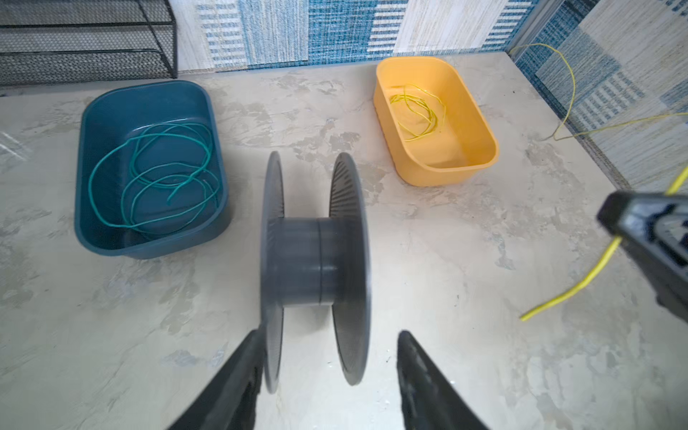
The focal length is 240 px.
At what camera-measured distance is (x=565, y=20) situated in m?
0.549

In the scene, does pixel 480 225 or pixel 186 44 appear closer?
pixel 480 225

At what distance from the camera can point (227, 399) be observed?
65 mm

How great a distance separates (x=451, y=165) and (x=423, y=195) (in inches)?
3.50

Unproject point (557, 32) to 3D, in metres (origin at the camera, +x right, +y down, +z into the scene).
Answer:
(0.538, -0.385, 0.567)

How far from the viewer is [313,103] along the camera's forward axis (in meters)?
0.473

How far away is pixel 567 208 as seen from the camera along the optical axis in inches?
17.13

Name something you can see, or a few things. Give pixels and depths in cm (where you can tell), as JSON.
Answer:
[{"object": "grey spool", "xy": [316, 256]}, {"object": "orange tub", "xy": [446, 175], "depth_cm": 36.8}]

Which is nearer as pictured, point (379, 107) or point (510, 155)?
point (379, 107)

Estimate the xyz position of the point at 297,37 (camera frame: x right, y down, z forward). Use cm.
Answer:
(-6.7, -32.8, 49.8)

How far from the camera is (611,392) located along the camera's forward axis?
315 millimetres

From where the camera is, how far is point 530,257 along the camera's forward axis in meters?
0.385

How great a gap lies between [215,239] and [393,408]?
0.302 meters

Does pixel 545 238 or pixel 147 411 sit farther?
pixel 545 238

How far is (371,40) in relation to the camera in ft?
1.785

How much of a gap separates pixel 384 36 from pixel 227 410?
65.0 centimetres

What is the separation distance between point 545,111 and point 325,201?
558 millimetres

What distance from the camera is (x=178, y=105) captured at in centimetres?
39.4
